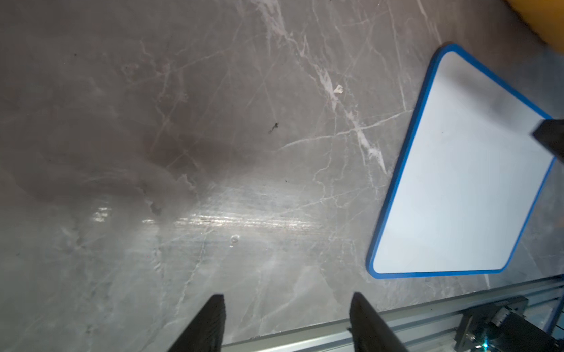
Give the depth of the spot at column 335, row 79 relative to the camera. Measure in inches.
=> Maybe 6.3 in.
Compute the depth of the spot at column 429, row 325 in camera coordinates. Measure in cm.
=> About 29.7 cm.
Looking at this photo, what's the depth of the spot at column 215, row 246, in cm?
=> Approximately 15.6 cm.
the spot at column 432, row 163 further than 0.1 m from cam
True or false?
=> true
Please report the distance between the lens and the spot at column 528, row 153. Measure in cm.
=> About 28.5 cm from the camera.
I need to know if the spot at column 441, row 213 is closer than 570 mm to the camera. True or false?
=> true
